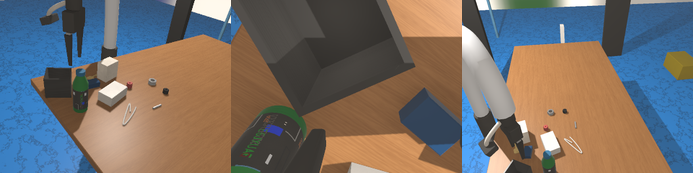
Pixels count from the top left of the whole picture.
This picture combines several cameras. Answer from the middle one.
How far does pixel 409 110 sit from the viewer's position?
0.26 metres

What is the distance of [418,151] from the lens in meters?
0.29

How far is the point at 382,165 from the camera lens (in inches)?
11.81

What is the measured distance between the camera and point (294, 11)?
244mm

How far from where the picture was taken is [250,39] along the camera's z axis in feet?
0.85

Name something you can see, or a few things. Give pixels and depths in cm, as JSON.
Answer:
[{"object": "bin", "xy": [320, 19], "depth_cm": 24.5}, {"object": "bottle", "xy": [250, 167], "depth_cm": 19.9}, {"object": "block", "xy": [431, 122], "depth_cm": 25.1}]

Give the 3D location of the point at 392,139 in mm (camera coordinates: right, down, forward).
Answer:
(47, 53, 288)

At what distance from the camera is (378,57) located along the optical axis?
209mm

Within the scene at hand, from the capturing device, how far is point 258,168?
0.20 m

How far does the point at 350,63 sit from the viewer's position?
233 millimetres
